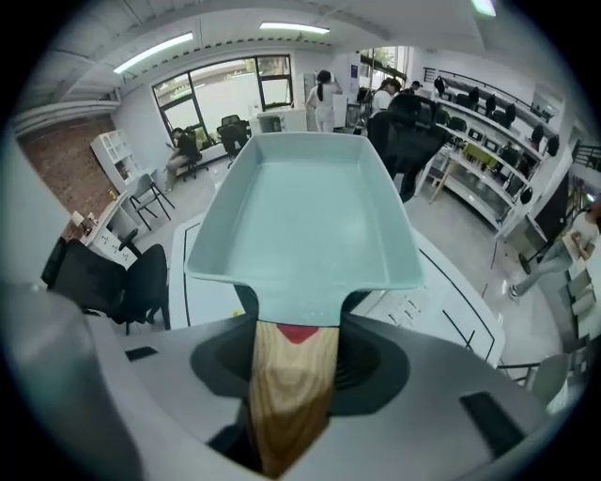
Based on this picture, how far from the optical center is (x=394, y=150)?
75.0cm

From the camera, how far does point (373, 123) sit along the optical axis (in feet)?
2.14

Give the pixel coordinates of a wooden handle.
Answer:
(286, 395)

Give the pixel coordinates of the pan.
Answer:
[310, 221]

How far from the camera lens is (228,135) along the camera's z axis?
213.1cm

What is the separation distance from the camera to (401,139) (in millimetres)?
670

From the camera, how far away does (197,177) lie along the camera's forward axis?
2465mm

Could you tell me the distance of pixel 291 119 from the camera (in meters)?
1.07

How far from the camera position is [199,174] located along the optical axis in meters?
2.52

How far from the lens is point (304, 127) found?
118.6cm
